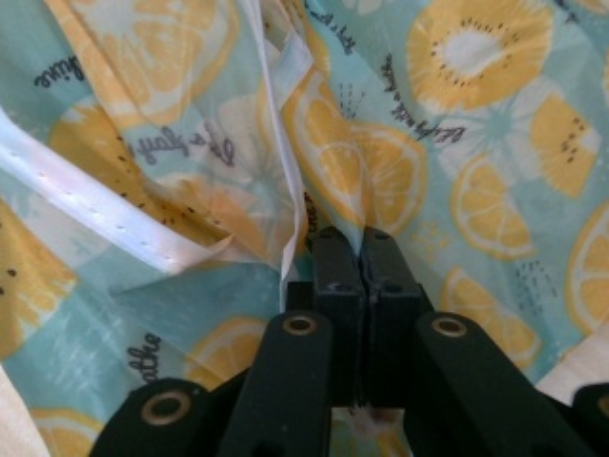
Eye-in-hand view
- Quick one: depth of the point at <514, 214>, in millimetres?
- 146 mm or so.
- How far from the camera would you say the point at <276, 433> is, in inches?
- It's roughly 2.0 in from the lens.
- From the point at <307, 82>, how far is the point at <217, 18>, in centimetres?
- ~3.4 cm
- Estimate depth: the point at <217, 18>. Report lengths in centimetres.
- I'd say 12.3 cm.
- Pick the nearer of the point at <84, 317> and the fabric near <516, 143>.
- That would be the point at <84, 317>.
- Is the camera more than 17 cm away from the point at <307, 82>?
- nope
